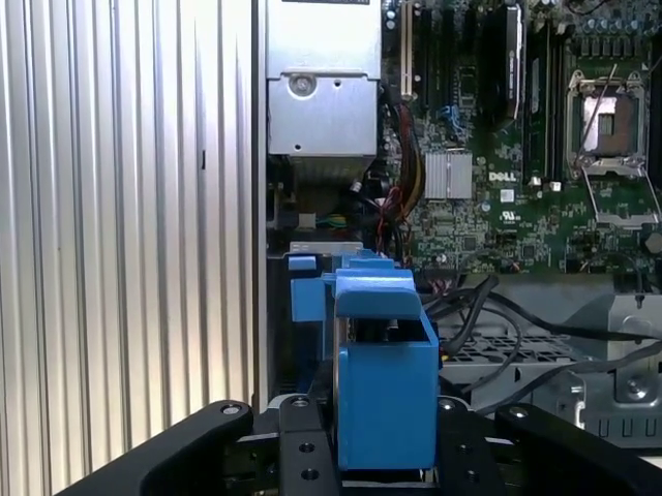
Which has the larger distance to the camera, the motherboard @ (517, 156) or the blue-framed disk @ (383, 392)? The motherboard
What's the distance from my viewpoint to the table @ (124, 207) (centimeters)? Around 39.3 centimeters
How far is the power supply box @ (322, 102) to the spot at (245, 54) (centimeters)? Around 20.9 centimeters
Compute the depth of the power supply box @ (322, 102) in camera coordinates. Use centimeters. Around 23.5 centimeters
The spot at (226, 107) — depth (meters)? Around 0.396 meters
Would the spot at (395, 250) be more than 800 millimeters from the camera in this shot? No
